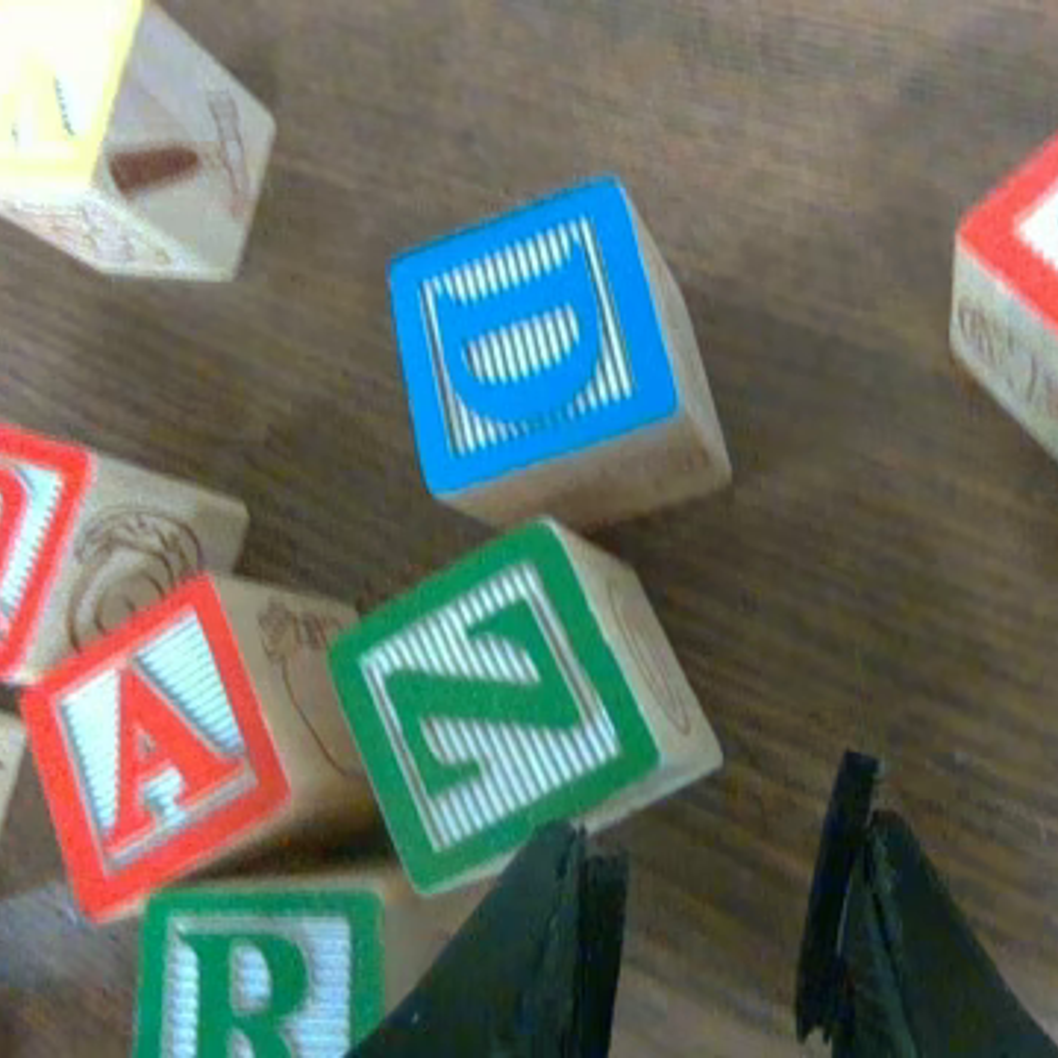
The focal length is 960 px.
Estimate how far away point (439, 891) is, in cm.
10.5
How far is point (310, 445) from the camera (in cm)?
14.6
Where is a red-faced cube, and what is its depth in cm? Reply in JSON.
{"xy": [186, 721], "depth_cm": 10.7}
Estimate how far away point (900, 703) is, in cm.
11.6
